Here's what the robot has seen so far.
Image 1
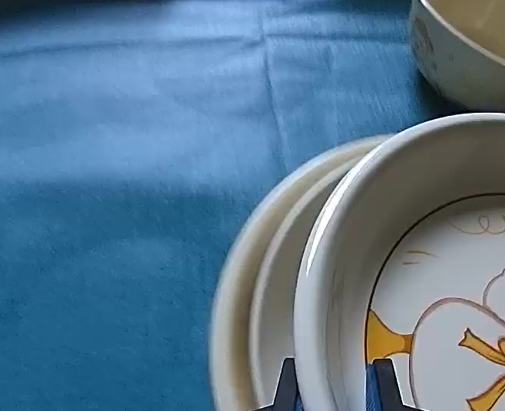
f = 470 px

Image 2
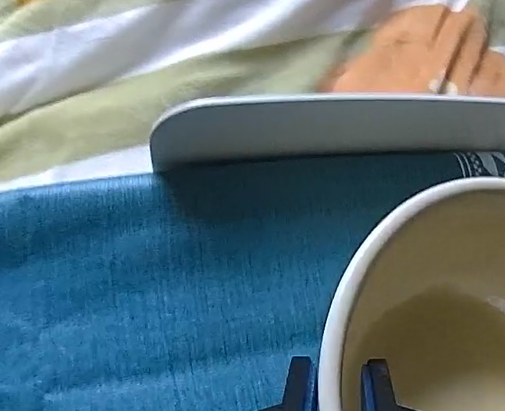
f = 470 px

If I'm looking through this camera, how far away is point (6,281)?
5.8 in
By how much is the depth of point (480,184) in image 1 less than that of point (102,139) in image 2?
8.5 in
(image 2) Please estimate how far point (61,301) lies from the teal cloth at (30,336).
0.6 in
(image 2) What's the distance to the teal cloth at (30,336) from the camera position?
5.6 in
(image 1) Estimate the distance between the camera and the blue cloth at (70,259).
8.1 in
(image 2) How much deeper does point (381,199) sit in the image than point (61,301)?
1.1 in
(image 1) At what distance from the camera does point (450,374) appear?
4.8 in
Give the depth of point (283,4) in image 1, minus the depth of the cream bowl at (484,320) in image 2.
6.6 in
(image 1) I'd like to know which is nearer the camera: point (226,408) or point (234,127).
point (226,408)
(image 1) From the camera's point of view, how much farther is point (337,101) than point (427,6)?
1.7 in
